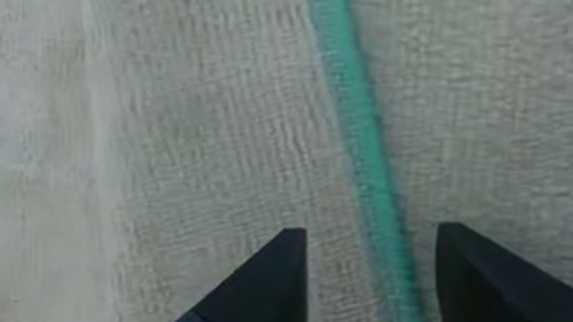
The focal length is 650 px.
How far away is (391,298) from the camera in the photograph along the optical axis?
124mm

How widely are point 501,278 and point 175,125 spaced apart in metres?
0.082

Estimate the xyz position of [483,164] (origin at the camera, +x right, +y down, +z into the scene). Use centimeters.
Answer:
(3.5, 0.1, 11.5)

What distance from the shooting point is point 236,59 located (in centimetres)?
13.4

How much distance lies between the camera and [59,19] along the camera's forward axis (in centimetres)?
15.4

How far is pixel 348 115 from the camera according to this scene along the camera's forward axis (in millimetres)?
125

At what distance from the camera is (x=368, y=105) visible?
12.3cm

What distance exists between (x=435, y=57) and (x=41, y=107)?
0.315 ft

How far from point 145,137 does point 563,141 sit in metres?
0.087

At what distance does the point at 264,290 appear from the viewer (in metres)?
0.080

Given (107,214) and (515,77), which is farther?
(107,214)

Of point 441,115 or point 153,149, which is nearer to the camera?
point 441,115

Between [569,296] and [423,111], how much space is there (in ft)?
0.163

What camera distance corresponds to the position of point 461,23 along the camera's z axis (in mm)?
114

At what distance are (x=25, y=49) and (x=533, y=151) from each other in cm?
12.0

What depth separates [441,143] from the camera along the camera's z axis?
11.8 cm

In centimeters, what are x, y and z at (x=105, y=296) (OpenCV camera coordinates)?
(-4.2, 3.2, 15.5)

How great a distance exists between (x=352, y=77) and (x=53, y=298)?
9.4cm

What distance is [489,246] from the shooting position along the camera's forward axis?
9.6cm

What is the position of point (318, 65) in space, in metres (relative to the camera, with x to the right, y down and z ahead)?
(0.006, -0.019, 0.127)
